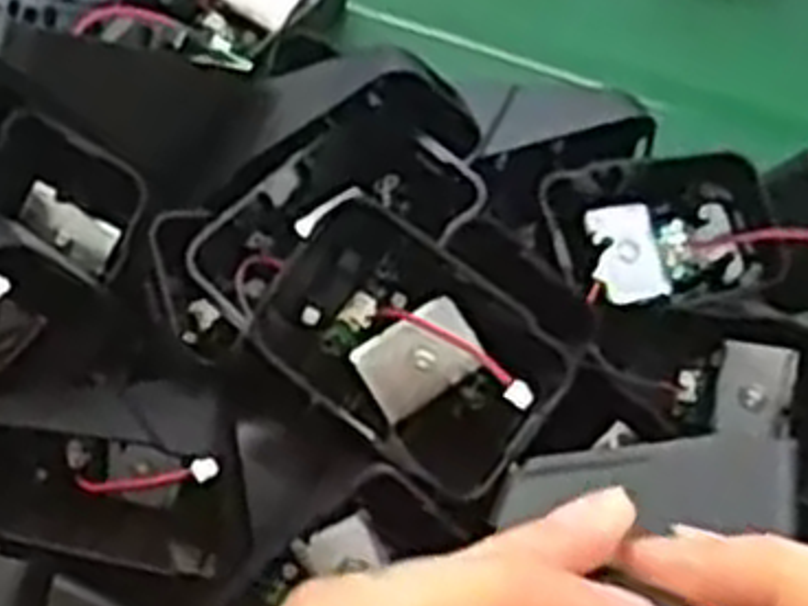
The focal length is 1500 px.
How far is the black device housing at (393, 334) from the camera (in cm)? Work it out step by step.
Opposite edges: (287, 258), (534, 442)
True size: about 7.1 cm
Size in pixels = sqrt((534 - 287)^2 + (442 - 258)^2) = 308 px
Depth = focal length * true size / size in pixels = 1500 * 7.1 / 308 = 34.6 cm
